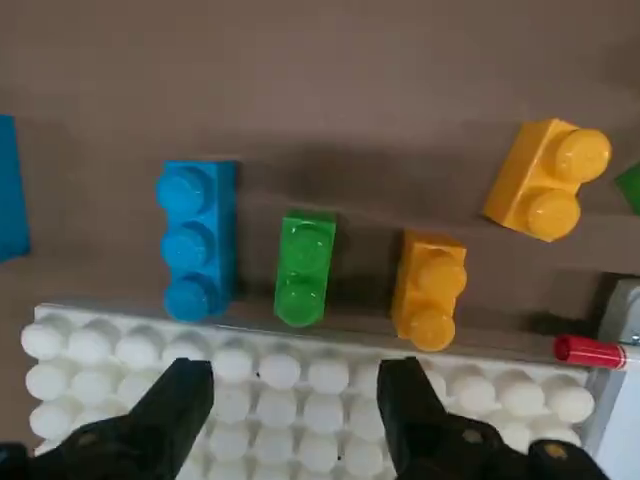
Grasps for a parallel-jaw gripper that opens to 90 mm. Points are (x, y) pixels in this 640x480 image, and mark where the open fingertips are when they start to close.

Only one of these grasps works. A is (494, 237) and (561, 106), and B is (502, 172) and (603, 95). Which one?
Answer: A

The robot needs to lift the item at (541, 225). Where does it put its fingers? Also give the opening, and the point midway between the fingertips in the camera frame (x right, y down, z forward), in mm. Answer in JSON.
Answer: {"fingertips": [[499, 164], [580, 194]], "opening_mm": 52, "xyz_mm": [126, -37, 223]}

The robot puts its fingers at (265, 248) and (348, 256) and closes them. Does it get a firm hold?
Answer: Yes

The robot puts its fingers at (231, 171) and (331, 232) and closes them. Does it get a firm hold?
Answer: No

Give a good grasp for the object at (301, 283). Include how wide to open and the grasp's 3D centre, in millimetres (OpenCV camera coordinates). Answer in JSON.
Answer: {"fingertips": [[263, 256], [346, 267]], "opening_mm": 52, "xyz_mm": [-11, 11, 243]}

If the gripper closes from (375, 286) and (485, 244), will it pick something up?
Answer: Yes

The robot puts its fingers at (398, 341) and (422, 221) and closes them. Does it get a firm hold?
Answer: Yes

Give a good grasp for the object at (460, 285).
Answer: [[384, 280], [465, 291]]

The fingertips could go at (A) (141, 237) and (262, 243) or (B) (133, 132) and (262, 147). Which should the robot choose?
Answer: A

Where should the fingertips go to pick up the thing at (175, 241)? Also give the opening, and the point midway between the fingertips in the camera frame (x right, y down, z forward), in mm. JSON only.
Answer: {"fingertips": [[149, 235], [254, 237]], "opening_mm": 66, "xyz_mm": [-75, -5, 239]}

